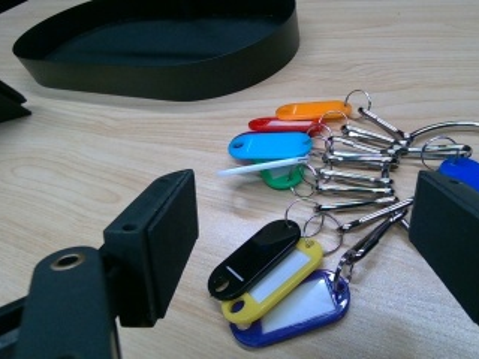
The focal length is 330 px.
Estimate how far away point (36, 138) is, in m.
0.246
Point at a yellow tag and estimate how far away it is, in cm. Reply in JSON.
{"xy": [246, 308], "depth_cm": 12.3}
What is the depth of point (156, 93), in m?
0.248
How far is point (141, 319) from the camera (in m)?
0.073
